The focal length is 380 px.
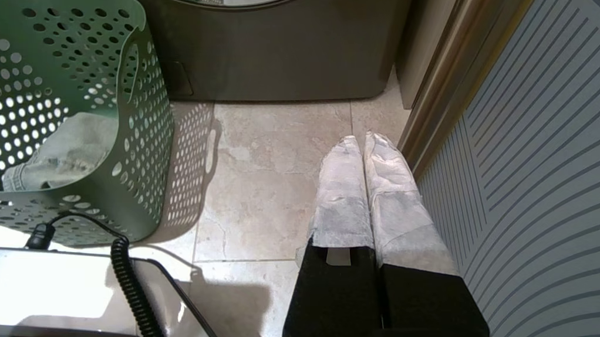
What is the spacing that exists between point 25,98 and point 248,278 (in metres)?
0.533

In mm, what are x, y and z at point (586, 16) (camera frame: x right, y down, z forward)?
(174, -93, 212)

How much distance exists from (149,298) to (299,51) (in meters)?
0.520

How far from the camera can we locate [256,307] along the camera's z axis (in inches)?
27.80

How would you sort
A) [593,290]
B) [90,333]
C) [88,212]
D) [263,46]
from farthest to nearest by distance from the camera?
[263,46] > [88,212] > [90,333] > [593,290]

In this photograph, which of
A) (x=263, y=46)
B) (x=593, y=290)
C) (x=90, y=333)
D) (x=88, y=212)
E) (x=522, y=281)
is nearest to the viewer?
(x=593, y=290)

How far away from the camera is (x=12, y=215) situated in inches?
23.08

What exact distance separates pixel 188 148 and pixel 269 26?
33.4 cm

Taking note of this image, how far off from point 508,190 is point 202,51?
2.120 ft

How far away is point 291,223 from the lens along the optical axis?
0.787 metres

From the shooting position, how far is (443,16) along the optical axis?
0.678 meters

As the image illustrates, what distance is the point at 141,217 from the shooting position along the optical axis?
70.0 cm

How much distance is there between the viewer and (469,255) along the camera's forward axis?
14.54 inches

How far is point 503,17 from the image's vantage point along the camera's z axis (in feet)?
0.934

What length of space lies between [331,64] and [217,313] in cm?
54.1

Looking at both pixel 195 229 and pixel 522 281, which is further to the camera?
pixel 195 229

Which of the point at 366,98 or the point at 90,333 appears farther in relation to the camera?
the point at 366,98

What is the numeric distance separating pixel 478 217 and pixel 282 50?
1.777 ft

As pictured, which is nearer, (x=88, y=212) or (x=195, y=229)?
(x=88, y=212)

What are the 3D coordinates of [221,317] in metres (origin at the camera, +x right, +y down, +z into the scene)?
(-0.141, 0.267, 0.696)

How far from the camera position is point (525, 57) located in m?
0.273

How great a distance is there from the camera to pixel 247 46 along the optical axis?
29.50 inches

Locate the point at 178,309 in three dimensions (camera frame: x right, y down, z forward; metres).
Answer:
(-0.151, 0.175, 0.485)
